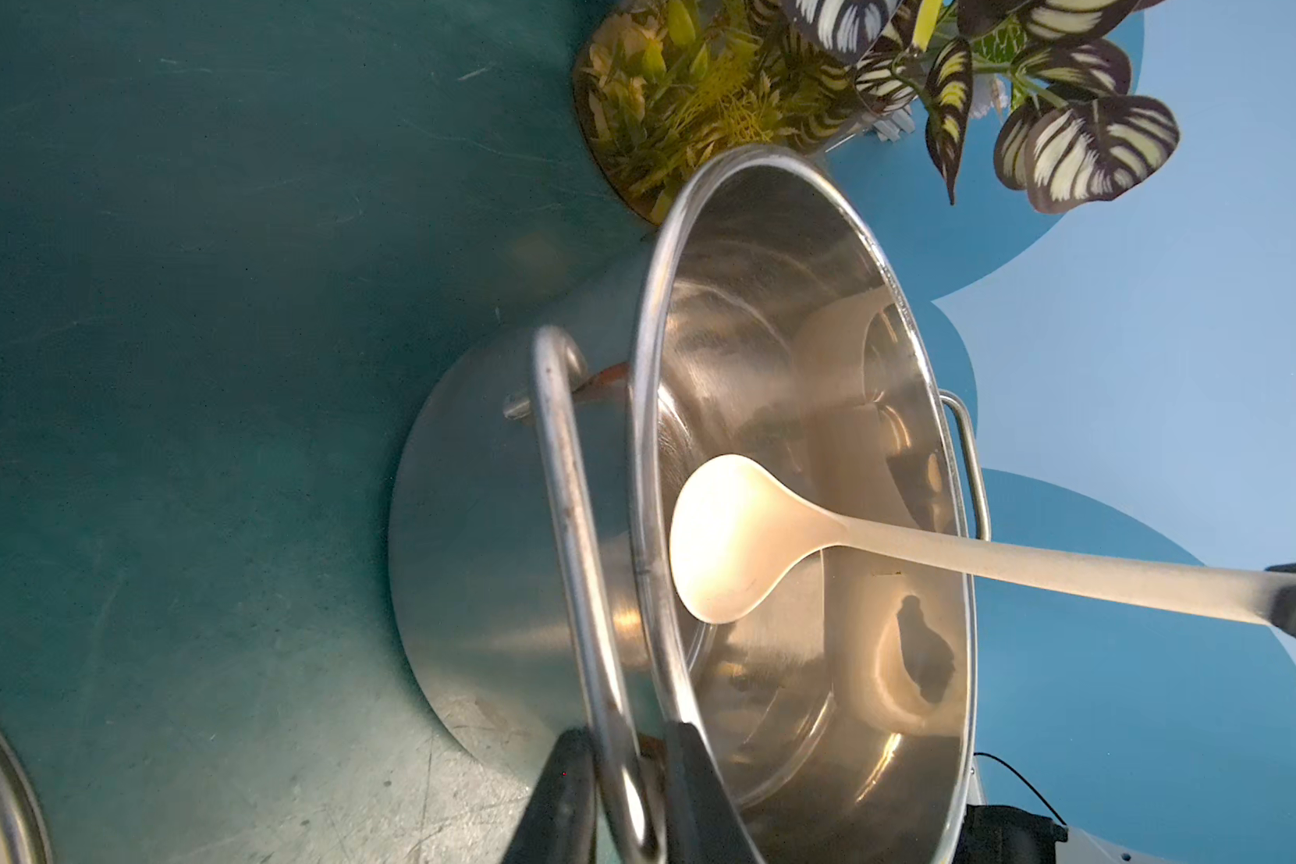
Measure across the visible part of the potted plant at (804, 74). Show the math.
Physical size ≈ 29.4 cm
Edges: (573, 74), (1130, 74)
Apparent size = 1130 - 573 = 557 px
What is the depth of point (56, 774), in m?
0.155
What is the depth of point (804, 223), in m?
0.221
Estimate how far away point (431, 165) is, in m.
0.273
